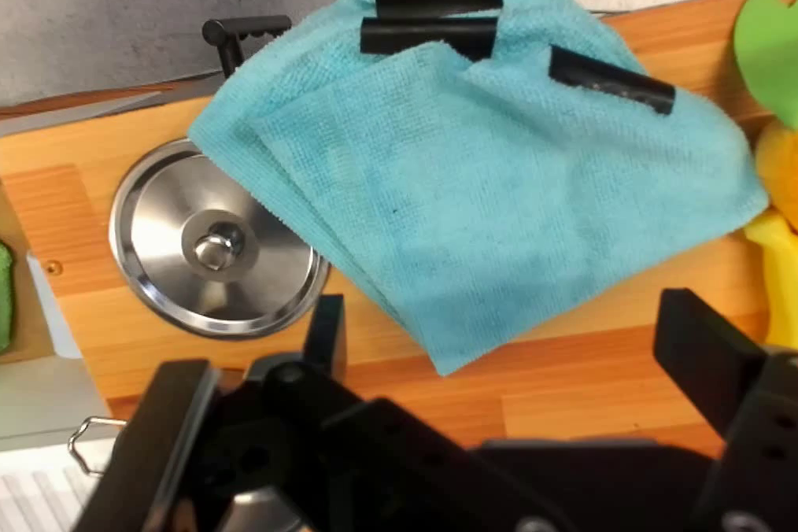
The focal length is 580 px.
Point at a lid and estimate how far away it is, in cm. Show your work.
Location: (219, 267)
Edge pixels: (122, 182), (285, 325)
Size in pixels = sqrt((285 - 122)^2 + (325 - 182)^2) = 217 px
Real size ≈ 9.9 cm
Distance from the camera = focal length * real size / size in pixels = 580 * 9.9 / 217 = 26.5 cm
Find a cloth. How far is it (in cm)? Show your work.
Location: (488, 186)
Edge pixels: (360, 289), (605, 26)
Size in pixels = sqrt((605 - 360)^2 + (289 - 26)^2) = 359 px
Real size ≈ 14.4 cm
Distance from the camera = focal length * real size / size in pixels = 580 * 14.4 / 359 = 23.3 cm
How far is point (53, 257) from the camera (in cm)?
28.1
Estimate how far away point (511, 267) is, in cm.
25.1
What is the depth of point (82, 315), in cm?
29.2
